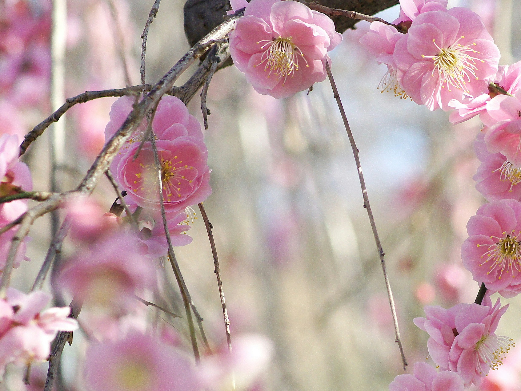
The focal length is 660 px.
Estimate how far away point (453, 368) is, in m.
0.209
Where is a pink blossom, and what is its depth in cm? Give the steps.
Location: (139, 376)
Edge pixels: (84, 371), (199, 380)
Size in pixels = sqrt((199 - 84)**2 + (380 - 371)**2) = 115 px
Physical size ~ 2.4 cm
Depth = focal length * physical size / size in pixels = 660 * 2.4 / 115 = 13.8 cm
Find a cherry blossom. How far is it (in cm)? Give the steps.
Location: (445, 57)
Edge pixels: (404, 89), (484, 27)
Size in pixels = sqrt((484 - 404)**2 + (89 - 27)**2) = 101 px
Physical size ~ 3.2 cm
Depth = focal length * physical size / size in pixels = 660 * 3.2 / 101 = 20.9 cm
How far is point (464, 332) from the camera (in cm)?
20.3
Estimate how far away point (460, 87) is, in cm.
21.0
